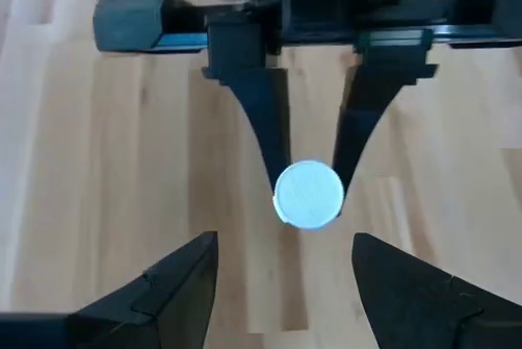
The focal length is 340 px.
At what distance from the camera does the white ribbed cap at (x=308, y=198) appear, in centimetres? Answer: It's about 12.2 centimetres away.
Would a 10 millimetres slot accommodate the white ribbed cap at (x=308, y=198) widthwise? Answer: no
